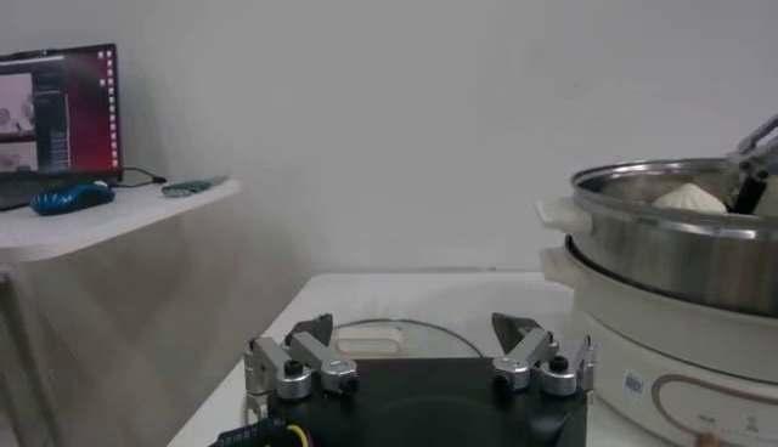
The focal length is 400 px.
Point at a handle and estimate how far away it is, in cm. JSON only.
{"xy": [563, 216], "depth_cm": 38.8}
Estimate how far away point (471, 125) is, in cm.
69.3
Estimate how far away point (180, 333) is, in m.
0.923
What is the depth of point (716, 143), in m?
0.645
